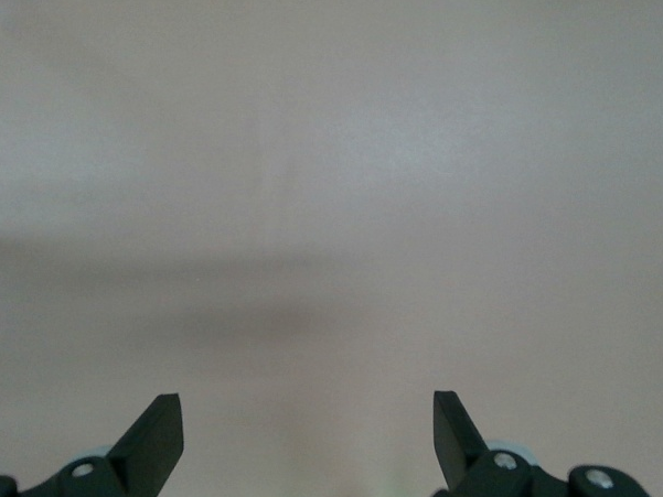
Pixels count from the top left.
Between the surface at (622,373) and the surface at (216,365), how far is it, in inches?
26.2
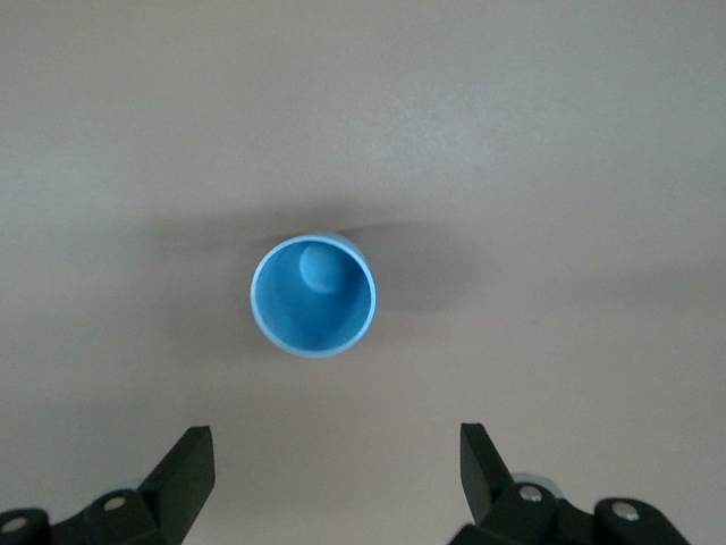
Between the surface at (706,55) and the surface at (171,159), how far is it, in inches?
17.5
